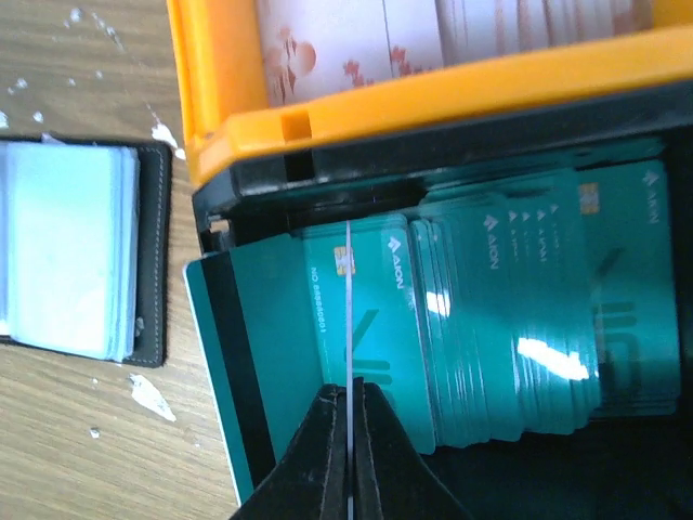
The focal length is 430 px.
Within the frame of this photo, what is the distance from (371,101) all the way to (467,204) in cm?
6.4

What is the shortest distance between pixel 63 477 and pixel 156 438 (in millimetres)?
63

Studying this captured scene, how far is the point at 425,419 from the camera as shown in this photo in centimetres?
15.6

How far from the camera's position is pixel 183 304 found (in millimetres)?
197

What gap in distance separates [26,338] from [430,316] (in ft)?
0.630

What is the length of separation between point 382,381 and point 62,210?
0.532 feet

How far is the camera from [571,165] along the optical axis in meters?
0.132

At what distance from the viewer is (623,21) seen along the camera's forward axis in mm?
137

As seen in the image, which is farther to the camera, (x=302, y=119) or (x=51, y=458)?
(x=51, y=458)

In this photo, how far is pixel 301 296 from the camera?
0.165m

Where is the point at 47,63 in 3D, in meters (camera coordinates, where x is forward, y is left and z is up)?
(0.198, 0.142, 0.094)

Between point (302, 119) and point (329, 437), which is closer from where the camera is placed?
point (329, 437)

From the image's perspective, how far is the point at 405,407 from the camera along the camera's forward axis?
0.516 ft

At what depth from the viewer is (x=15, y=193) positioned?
196 millimetres

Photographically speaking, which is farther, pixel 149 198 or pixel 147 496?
pixel 147 496

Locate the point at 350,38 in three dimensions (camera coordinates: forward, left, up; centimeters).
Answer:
(15.3, -0.1, 8.1)

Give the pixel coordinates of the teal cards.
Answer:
(508,314)

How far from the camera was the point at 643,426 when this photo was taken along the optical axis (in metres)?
0.148
